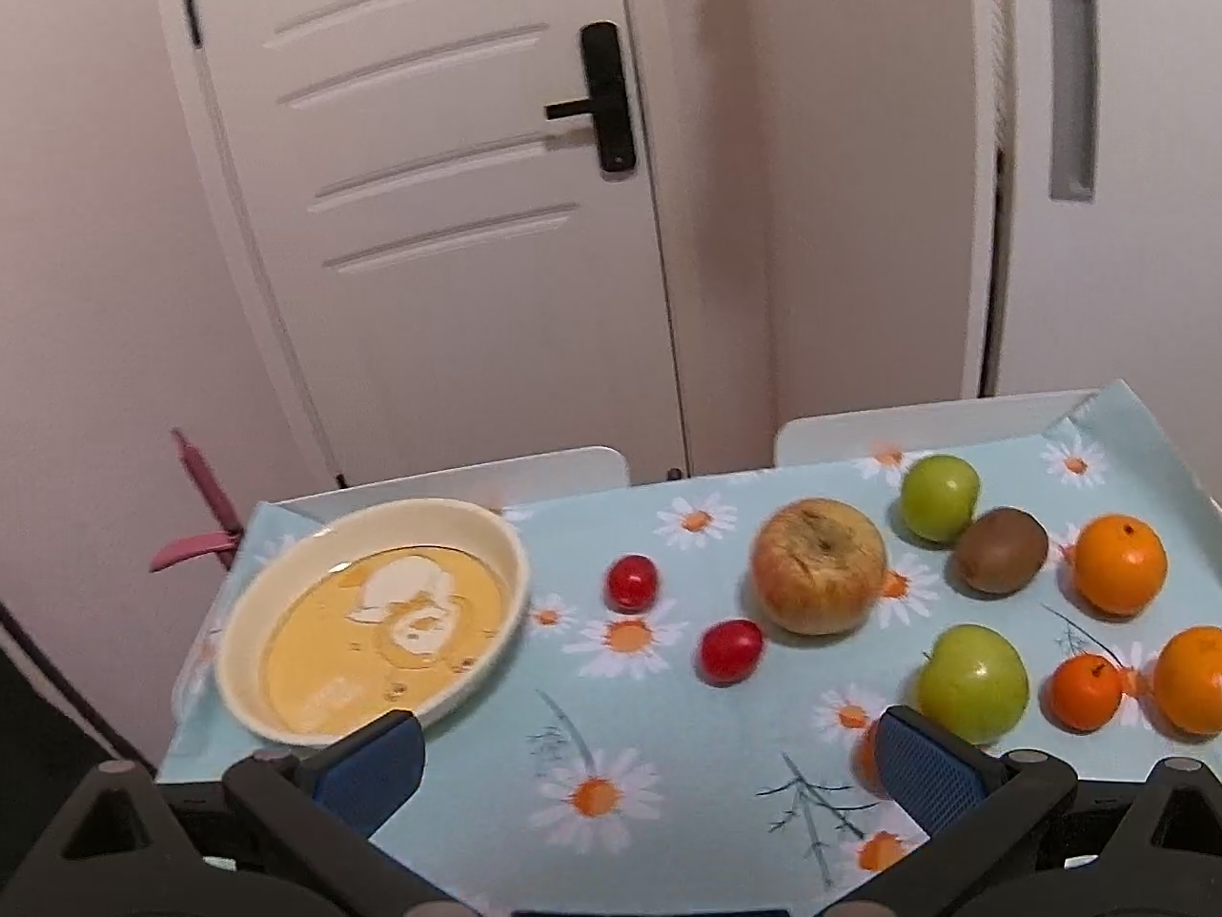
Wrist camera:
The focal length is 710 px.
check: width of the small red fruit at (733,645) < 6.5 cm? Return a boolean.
True
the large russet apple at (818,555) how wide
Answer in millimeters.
Approx. 70 mm
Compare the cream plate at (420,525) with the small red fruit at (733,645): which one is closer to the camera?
The small red fruit
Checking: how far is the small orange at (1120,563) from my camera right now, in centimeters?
Approx. 33.7 cm
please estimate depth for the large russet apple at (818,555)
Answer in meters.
Approx. 0.350 m
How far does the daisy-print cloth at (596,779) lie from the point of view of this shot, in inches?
Approx. 13.1 in
